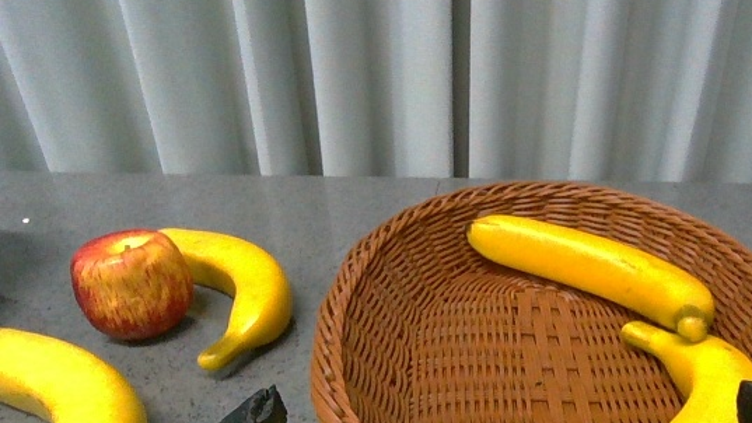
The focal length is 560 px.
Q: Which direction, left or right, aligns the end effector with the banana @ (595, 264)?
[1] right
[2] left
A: 1
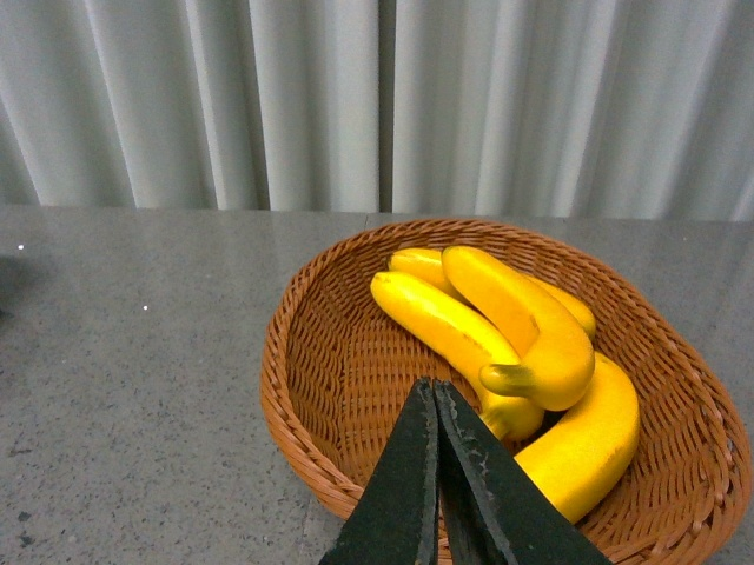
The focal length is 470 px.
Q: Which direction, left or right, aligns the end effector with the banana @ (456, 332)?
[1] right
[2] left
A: 1
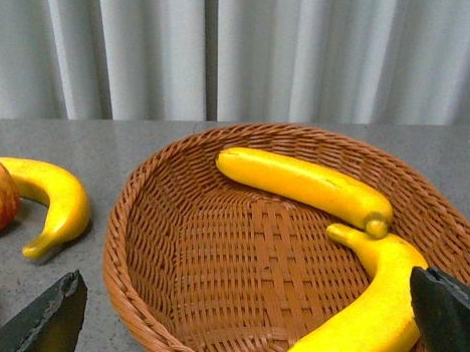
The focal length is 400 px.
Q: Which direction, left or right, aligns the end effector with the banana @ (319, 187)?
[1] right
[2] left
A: 1
